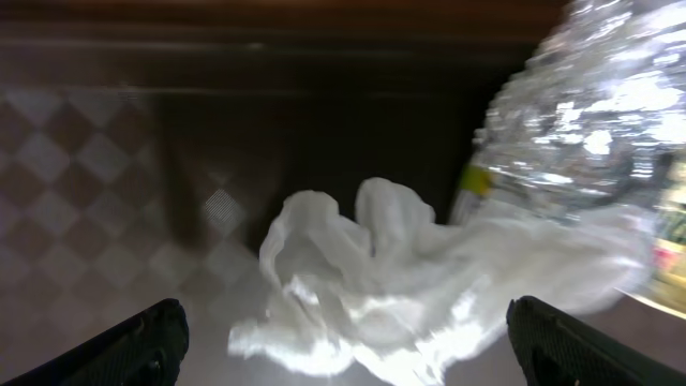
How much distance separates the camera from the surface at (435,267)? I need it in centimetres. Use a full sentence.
From the lens, the surface at (435,267) is about 11.4 centimetres away.
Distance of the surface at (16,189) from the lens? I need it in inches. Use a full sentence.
The distance from the camera to the surface at (16,189) is 4.4 inches.
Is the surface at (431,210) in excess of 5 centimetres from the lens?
yes
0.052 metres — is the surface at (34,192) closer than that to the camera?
no
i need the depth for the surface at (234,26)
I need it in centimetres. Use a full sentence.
The surface at (234,26) appears at a camera distance of 10.6 centimetres.
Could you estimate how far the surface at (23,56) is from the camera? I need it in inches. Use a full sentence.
The camera sees the surface at (23,56) at a depth of 4.0 inches.
